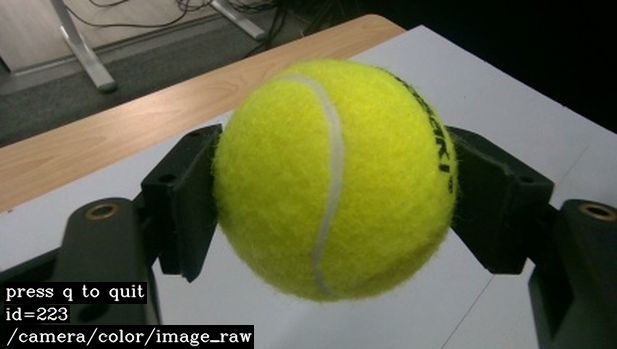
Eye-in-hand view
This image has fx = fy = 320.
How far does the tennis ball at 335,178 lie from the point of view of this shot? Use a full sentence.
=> From where the picture was taken, the tennis ball at 335,178 is about 2.9 inches away.
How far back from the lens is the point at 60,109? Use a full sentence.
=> The distance from the camera to the point at 60,109 is 49.2 inches.
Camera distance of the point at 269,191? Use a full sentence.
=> The range from the camera to the point at 269,191 is 3.1 inches.
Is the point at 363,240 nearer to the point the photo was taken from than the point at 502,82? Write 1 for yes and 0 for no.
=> 1
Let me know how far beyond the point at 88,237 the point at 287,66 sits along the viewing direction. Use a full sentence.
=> From the viewpoint, the point at 287,66 is farther than the point at 88,237 by approximately 15.6 inches.
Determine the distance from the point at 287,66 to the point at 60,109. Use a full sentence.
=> Measured point to point, the point at 287,66 and the point at 60,109 are 49.0 inches apart.
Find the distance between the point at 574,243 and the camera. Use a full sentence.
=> The camera sees the point at 574,243 at a depth of 2.5 inches.
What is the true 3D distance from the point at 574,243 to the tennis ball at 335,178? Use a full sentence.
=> The point at 574,243 and the tennis ball at 335,178 are 2.0 inches apart.
